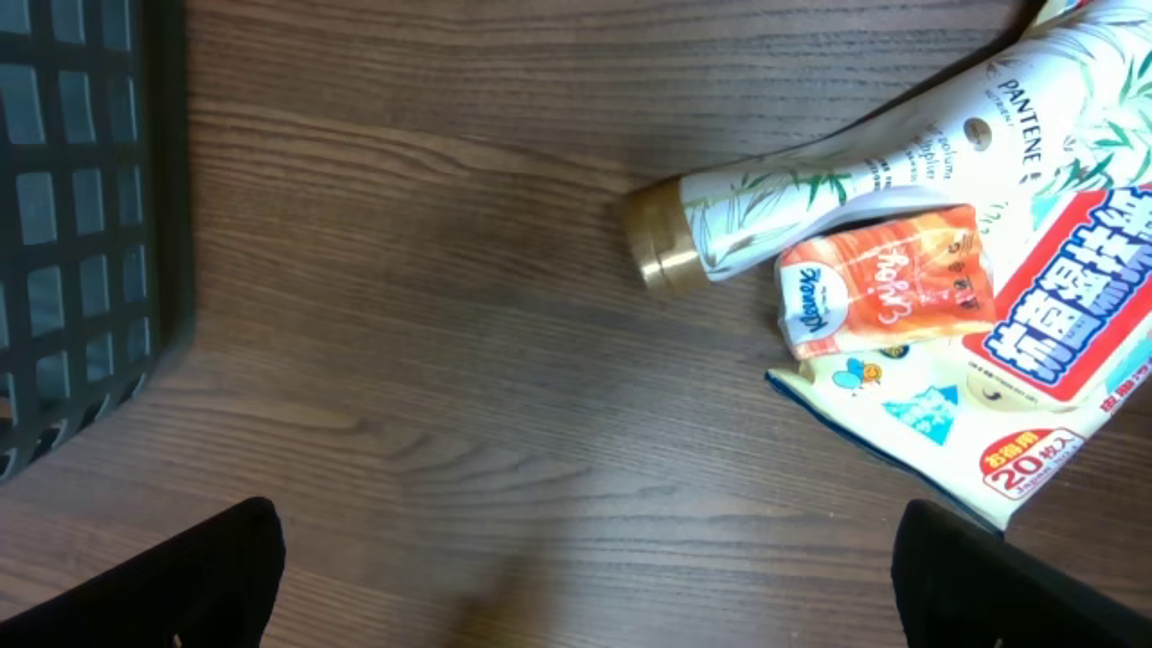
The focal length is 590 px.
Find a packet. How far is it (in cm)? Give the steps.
Position in the image: (886, 285)
Endpoints: (869, 227), (893, 342)
Apparent span = sqrt((893 - 869)^2 + (342 - 227)^2) = 117 px
True span: about 4.7 cm
Depth = focal length * true span / apparent span = 590 * 4.7 / 117 = 23.7 cm
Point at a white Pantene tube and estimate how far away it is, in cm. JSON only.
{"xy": [1030, 128], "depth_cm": 19.9}
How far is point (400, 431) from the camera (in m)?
0.336
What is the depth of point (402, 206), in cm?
29.5
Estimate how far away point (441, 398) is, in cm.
32.6
